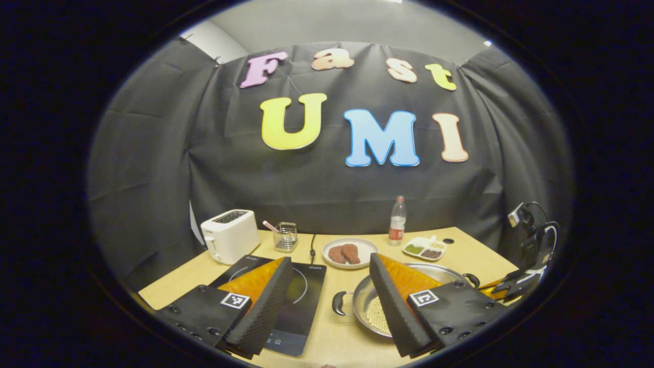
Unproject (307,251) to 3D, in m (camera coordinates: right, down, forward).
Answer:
(-0.080, 0.291, 0.603)

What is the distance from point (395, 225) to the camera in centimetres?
58.8

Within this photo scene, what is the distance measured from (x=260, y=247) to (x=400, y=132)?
34.11 inches

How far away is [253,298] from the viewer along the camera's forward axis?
0.071 m

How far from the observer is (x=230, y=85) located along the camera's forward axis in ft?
2.329

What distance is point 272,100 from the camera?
70.6cm

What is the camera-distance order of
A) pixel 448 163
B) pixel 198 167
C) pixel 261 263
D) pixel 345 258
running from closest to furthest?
pixel 261 263, pixel 345 258, pixel 448 163, pixel 198 167

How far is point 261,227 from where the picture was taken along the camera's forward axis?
81.4cm

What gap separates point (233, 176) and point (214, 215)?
322mm

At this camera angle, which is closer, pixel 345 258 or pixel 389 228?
pixel 345 258

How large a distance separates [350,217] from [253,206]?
50.1 centimetres

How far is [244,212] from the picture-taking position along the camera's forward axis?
613 millimetres

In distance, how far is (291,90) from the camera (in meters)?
0.702

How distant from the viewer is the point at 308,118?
2.356 feet

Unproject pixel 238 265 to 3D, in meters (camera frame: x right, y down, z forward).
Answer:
(-0.268, 0.267, 0.387)

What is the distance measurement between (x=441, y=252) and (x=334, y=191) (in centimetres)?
55.5

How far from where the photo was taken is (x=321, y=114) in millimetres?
715

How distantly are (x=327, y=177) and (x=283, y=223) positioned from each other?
30.7 centimetres

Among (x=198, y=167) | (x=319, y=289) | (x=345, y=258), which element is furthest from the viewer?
(x=198, y=167)

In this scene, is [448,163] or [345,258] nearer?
[345,258]

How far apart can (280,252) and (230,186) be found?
1.611 feet

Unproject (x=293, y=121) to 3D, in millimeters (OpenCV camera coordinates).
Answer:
(-166, -368, 729)

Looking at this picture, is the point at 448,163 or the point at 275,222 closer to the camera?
the point at 448,163
